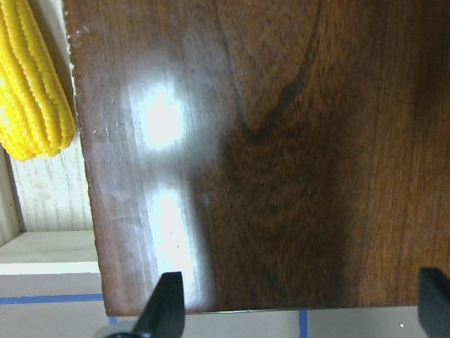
| fingertip plane to the corn | 137 millimetres |
| wrist-cam gripper alignment to the corn | 188 millimetres left, then 53 millimetres up |
